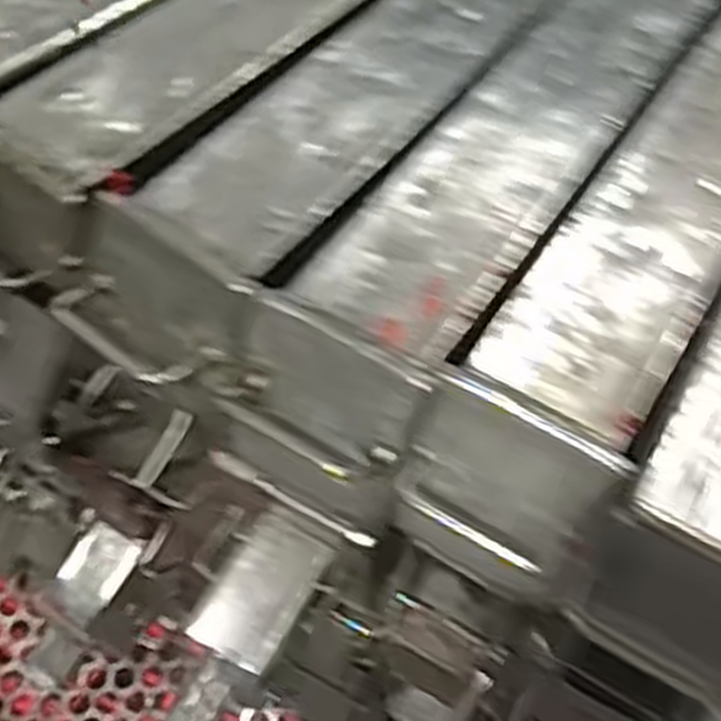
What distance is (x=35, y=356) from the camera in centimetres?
75.4

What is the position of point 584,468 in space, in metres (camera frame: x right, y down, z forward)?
(0.114, 0.055, 0.541)

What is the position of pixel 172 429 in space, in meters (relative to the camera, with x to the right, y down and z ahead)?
(-0.113, 0.042, 0.668)

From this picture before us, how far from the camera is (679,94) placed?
71.9 centimetres

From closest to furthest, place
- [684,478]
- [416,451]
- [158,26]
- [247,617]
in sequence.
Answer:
[684,478], [416,451], [247,617], [158,26]

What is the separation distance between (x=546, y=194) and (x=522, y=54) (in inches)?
5.67

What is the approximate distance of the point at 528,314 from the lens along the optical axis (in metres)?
0.600

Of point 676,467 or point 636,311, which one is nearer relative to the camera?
point 676,467

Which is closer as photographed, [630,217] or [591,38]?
[630,217]

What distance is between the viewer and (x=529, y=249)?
633 mm

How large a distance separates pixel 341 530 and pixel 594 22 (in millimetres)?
408

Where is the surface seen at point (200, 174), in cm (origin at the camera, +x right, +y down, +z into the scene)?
(-9.6, -11.2, 65.9)

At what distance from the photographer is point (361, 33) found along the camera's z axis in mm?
761

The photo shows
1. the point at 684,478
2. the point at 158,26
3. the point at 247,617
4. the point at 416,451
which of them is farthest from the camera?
the point at 158,26

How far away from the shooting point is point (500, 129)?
70.0cm

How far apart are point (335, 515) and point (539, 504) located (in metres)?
0.126

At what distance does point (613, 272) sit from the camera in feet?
2.023

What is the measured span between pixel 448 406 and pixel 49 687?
936 mm

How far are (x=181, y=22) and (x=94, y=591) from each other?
1.746 feet

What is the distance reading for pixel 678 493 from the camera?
1.663 feet

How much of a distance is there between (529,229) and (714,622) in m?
0.255

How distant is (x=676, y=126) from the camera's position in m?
0.699

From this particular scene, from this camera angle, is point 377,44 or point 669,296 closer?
point 669,296
